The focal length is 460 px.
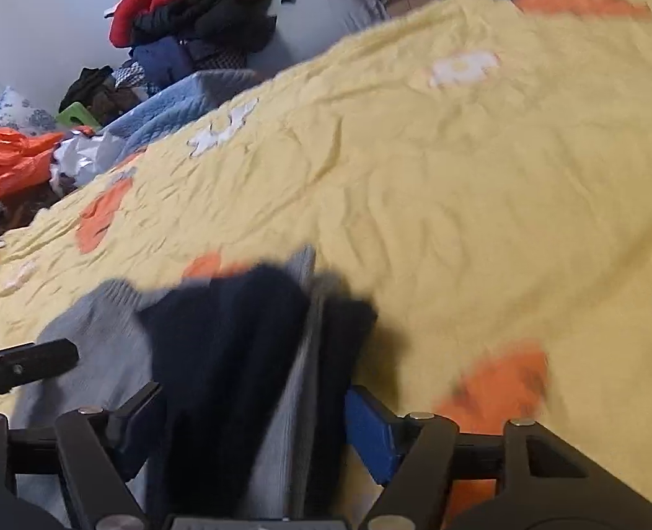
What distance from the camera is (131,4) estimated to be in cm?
144.5

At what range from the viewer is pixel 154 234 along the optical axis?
41.0 cm

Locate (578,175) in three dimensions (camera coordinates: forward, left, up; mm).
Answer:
(205, -129, 45)

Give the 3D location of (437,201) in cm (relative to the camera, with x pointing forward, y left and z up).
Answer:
(24.7, -6.1, 3.5)

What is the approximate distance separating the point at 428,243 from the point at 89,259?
0.375 metres

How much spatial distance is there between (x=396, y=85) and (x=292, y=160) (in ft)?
0.371

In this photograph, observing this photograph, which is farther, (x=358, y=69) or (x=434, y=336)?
(x=358, y=69)

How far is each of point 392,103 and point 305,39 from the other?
4.567 feet

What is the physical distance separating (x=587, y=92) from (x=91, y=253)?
47.9cm

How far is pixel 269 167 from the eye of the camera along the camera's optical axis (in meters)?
0.381

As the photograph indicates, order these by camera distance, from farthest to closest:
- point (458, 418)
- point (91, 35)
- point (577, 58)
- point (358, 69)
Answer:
point (91, 35)
point (358, 69)
point (577, 58)
point (458, 418)

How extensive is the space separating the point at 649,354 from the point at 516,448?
94mm

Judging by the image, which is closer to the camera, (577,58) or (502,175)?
(502,175)

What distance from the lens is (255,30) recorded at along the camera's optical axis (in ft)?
4.951

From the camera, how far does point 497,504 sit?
60 mm

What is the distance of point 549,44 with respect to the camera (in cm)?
30.2

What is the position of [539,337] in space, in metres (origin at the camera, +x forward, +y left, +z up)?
(0.162, -0.082, -0.026)

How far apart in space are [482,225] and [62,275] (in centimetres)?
44.9

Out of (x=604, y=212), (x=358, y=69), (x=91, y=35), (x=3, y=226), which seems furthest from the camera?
(x=91, y=35)

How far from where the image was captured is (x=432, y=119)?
306 mm

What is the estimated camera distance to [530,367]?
155 mm

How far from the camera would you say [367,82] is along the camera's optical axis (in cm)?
40.3
